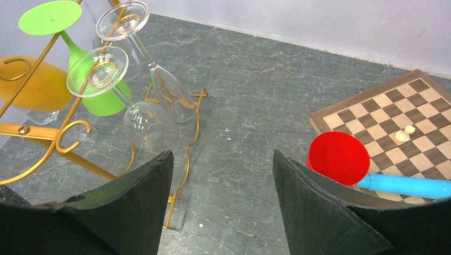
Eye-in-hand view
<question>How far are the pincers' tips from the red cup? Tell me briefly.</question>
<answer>The gap from the gripper tips to the red cup is around 28.1 cm.</answer>
